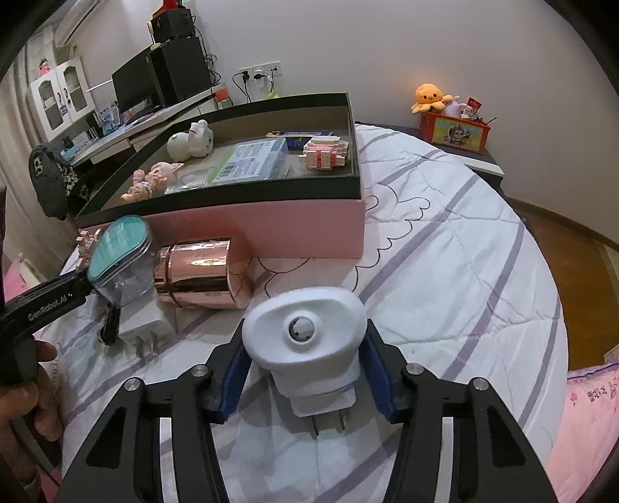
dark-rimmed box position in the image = (x=271, y=221)
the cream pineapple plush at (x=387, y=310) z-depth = not in the image
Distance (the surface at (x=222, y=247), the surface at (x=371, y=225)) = 10.5 centimeters
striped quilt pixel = (x=445, y=252)
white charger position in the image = (x=143, y=325)
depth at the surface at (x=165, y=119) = 76.5 centimeters
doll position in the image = (x=151, y=182)
